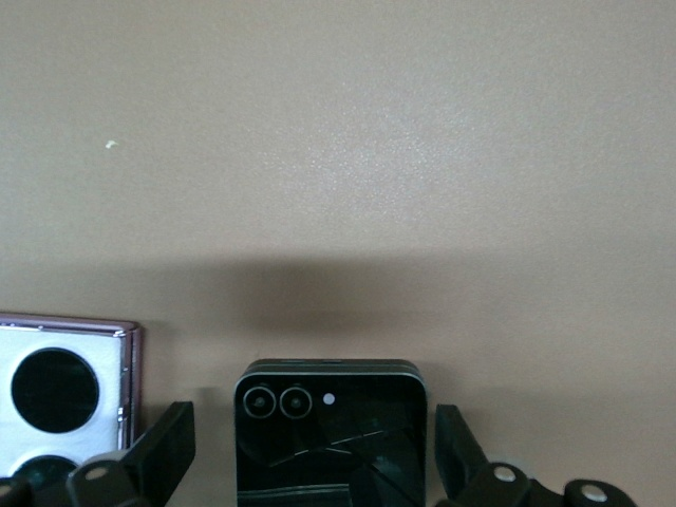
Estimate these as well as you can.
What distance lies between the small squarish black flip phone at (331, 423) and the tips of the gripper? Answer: 1.5cm
